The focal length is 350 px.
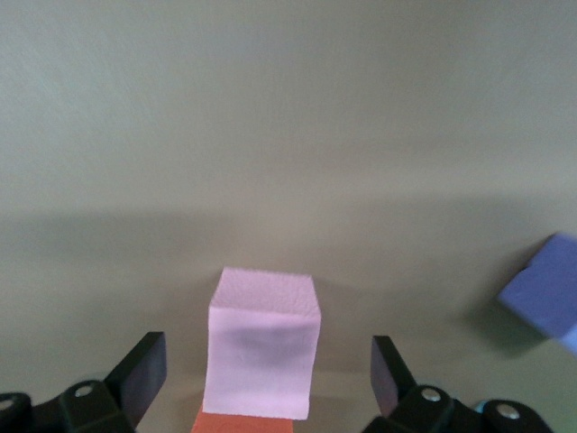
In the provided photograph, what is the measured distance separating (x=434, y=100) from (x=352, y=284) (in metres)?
0.125

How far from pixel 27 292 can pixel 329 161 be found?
21.3cm

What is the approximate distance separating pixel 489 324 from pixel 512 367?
0.134 ft

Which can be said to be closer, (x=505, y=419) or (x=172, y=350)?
(x=505, y=419)

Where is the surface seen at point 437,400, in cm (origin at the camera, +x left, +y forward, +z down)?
(-4.3, 10.1, 5.3)

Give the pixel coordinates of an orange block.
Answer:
(248, 422)

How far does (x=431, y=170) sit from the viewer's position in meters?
0.218

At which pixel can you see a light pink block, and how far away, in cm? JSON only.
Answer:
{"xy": [262, 343], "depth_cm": 17.3}

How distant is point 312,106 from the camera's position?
8.15 inches

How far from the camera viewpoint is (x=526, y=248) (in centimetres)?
23.0

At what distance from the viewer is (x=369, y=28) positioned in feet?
0.652

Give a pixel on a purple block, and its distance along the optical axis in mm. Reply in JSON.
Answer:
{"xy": [545, 292], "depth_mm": 204}

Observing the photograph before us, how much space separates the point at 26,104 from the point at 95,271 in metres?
0.107

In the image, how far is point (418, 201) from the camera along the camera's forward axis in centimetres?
22.2

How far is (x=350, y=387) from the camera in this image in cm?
24.9

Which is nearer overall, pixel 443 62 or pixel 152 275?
pixel 443 62

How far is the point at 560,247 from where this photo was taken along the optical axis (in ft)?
0.711

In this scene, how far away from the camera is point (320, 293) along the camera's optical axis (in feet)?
0.761

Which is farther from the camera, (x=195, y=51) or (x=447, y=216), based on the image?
(x=447, y=216)

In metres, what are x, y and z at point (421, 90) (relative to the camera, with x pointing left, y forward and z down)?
(-0.078, 0.207, -0.077)
